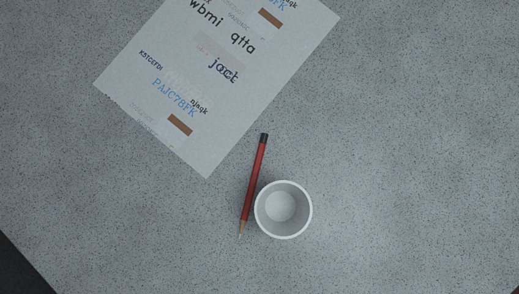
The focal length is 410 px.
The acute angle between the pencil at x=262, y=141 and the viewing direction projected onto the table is 17 degrees.
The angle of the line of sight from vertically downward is 5 degrees.
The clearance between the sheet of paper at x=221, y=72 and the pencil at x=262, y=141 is 2 centimeters.
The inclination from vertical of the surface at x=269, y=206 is 90 degrees.
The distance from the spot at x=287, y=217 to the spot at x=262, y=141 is 11 centimeters.
